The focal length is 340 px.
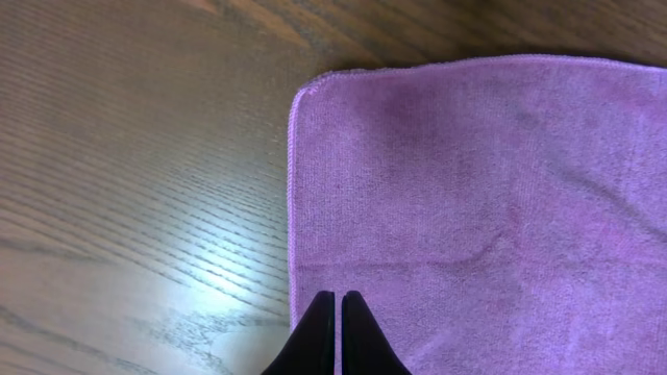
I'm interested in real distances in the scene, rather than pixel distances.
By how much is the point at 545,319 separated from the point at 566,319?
16 mm

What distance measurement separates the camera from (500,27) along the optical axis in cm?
22.2

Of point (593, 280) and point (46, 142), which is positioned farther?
point (593, 280)

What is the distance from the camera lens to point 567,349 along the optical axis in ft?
0.837

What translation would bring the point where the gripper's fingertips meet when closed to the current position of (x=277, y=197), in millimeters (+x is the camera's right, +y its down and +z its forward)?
(-39, -27, 136)

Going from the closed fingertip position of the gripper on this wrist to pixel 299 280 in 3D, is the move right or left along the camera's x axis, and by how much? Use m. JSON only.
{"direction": "left", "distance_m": 0.025}

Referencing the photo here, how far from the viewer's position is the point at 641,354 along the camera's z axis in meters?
0.259

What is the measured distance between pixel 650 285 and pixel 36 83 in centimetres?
45.1

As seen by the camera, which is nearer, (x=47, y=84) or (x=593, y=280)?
(x=47, y=84)

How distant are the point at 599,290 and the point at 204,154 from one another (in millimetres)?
302

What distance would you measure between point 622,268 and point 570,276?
0.040 m

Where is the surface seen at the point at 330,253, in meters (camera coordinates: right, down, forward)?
(-0.004, 0.046, 0.238)

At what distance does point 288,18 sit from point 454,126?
13.1cm

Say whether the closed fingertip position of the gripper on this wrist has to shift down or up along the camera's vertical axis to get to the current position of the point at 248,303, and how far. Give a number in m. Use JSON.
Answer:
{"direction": "down", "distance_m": 0.049}

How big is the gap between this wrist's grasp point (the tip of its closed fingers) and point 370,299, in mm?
158

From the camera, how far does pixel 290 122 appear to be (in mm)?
224

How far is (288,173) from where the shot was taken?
22.9cm

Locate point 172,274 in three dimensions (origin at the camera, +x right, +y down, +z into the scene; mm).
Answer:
(-115, 60, 235)

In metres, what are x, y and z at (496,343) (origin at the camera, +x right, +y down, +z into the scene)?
(0.120, 0.117, 0.253)

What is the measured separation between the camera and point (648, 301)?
25.3 centimetres

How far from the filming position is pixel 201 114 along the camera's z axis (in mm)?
221

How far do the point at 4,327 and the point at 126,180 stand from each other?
13.8cm

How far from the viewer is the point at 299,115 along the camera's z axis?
0.224m

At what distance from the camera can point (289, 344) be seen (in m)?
0.063
